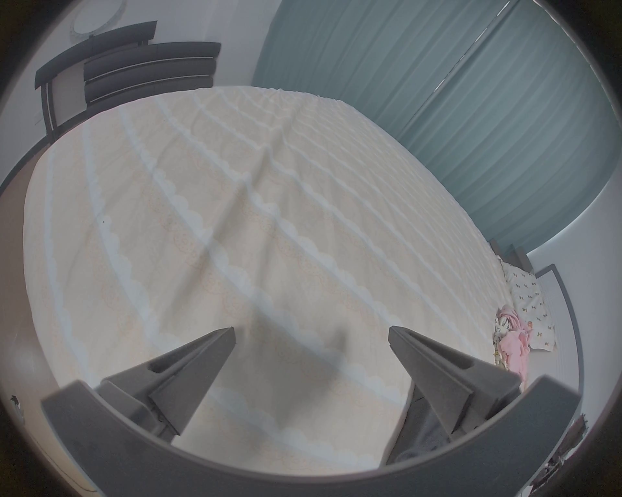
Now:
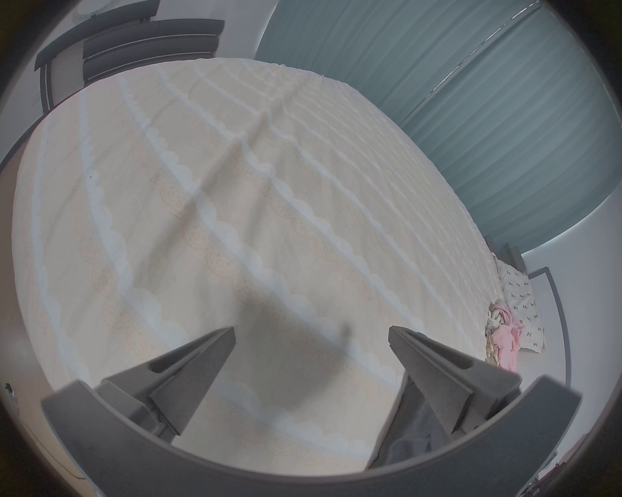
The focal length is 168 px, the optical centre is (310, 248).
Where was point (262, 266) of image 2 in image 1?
[273, 306]
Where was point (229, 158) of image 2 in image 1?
[235, 201]
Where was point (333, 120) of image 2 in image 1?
[332, 145]
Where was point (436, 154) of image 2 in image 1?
[434, 163]
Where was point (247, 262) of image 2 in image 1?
[259, 303]
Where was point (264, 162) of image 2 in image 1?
[269, 202]
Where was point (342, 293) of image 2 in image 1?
[347, 324]
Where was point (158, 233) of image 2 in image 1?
[177, 281]
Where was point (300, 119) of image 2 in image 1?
[299, 149]
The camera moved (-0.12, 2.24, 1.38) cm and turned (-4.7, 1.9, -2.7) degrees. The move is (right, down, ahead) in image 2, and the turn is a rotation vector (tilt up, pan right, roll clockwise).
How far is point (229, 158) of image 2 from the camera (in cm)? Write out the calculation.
Match in image 1: (235, 201)
Lens distortion: too large to triangulate
Depth ≈ 14.5 cm
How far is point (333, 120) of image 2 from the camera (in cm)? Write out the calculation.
Match in image 1: (332, 145)
Lens distortion: too large to triangulate
Depth ≈ 32.4 cm
